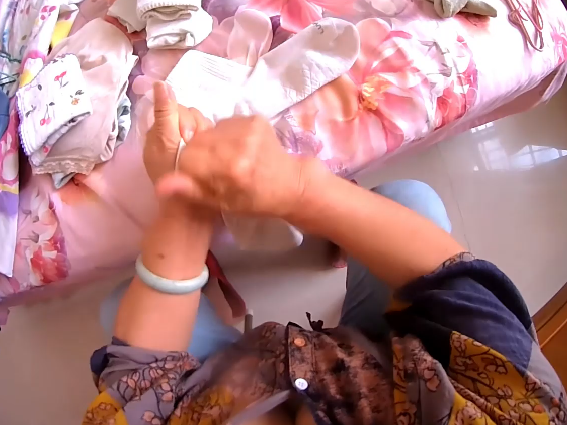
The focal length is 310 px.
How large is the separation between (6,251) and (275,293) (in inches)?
26.94

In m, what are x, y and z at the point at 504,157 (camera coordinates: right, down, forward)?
(1.987, -0.400, 2.191)

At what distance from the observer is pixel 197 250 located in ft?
0.98

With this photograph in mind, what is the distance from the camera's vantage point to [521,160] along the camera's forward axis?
1986 mm

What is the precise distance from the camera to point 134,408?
20.6cm

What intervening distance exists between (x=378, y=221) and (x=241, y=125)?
0.15 m

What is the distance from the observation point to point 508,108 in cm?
61.5

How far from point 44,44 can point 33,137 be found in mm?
185

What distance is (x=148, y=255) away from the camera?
0.28 metres

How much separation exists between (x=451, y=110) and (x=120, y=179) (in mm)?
430

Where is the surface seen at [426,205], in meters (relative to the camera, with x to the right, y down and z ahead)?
(0.177, -0.004, 0.353)

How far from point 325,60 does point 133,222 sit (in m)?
0.29

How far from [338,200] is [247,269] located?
0.61 metres

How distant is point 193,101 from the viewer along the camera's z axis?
33.4cm

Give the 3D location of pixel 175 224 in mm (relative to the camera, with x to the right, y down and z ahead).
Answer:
(-98, 12, 270)

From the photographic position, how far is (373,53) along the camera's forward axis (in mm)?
324

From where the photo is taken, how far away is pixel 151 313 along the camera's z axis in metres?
0.28

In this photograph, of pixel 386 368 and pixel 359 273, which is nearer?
pixel 386 368

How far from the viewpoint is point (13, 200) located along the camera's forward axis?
1.029 feet
